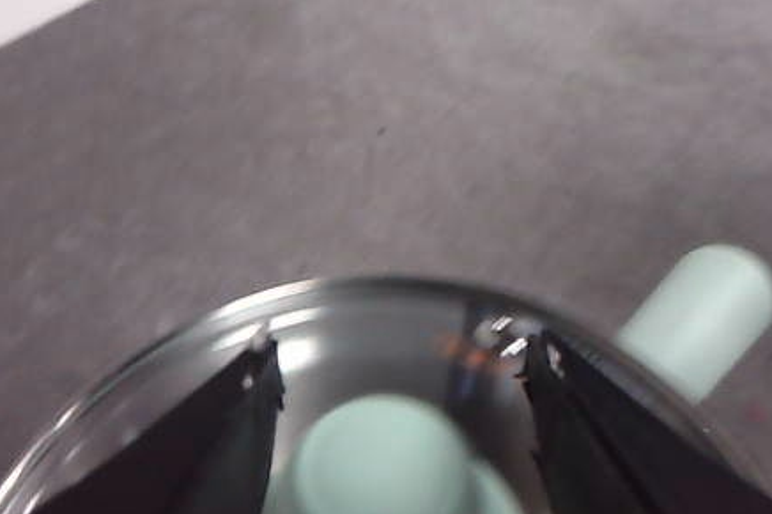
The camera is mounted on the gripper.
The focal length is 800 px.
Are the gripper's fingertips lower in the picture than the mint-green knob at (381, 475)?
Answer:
No.
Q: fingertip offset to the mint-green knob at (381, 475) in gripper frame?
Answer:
0.3 cm left, 1.7 cm down and 1.5 cm back to get there.
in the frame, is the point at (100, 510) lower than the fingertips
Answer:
Yes.
